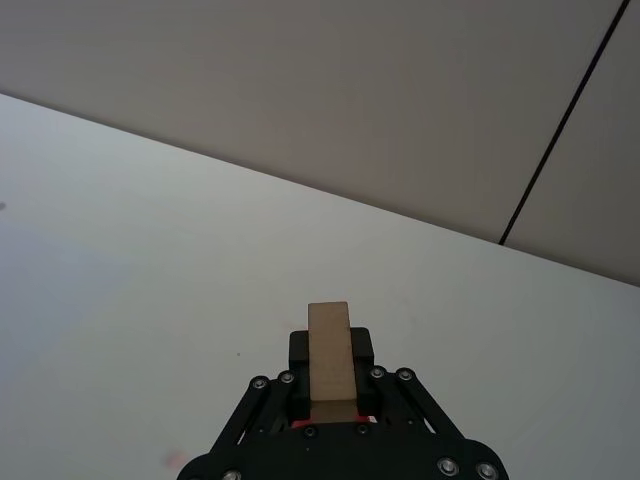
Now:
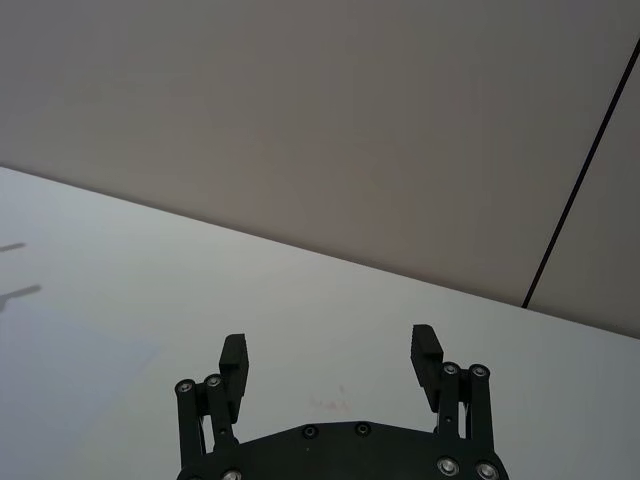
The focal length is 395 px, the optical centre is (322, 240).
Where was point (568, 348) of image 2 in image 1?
[539, 282]
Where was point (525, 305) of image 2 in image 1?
[502, 242]
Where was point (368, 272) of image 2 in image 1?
[354, 206]
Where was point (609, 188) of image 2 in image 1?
[594, 126]
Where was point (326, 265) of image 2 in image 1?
[313, 198]
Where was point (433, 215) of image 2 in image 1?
[420, 150]
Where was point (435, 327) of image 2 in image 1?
[414, 259]
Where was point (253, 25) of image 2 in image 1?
out of view
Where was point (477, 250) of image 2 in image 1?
[461, 187]
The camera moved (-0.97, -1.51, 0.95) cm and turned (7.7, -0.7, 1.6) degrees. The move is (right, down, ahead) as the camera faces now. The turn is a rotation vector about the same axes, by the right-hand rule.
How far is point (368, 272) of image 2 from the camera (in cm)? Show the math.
Same point in image 1: (354, 206)
Lens distortion: small
Without the rotation = (354, 206) rotated by (-7.7, 0.7, -1.6) degrees = (359, 258)
Shift in y = 258 - 272 = -14 px
Pixels from centre = 258 - 240 = 18 px
Depth = (focal length * move down - pixels from centre * move ahead) / shift = (395 * (-1.51) - 18 * 0.95) / (-14) = (-596.45 - 17.1) / (-14) = -613.55 / (-14) = 43.8 cm
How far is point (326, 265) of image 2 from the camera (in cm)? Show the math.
Same point in image 1: (313, 198)
Lens distortion: small
Without the rotation = (313, 198) rotated by (-7.7, 0.7, -1.6) degrees = (317, 251)
Shift in y = 251 - 265 = -14 px
Pixels from centre = 251 - 240 = 11 px
Depth = (focal length * move down - pixels from centre * move ahead) / shift = (395 * (-1.51) - 11 * 0.95) / (-14) = (-596.45 - 10.45) / (-14) = -606.9 / (-14) = 43.4 cm
